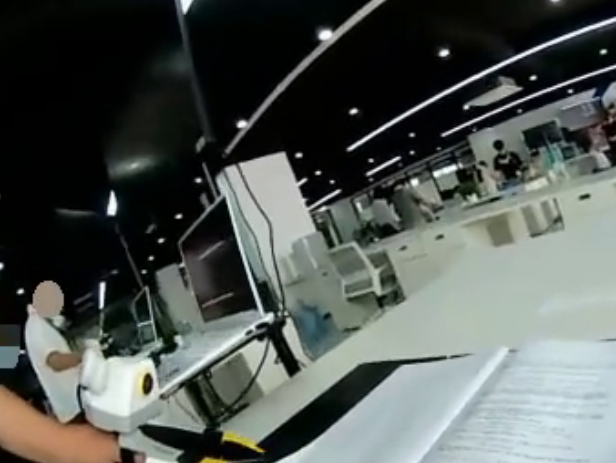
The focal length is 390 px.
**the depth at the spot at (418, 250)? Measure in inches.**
Approx. 117.5in

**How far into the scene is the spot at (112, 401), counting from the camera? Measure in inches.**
Approx. 12.1in

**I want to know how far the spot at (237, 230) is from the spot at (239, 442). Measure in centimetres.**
Approx. 41.8cm

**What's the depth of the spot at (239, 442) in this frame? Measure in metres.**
Approx. 0.353m

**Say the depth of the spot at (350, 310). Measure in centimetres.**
Approx. 378.5cm

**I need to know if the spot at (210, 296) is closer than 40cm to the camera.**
No

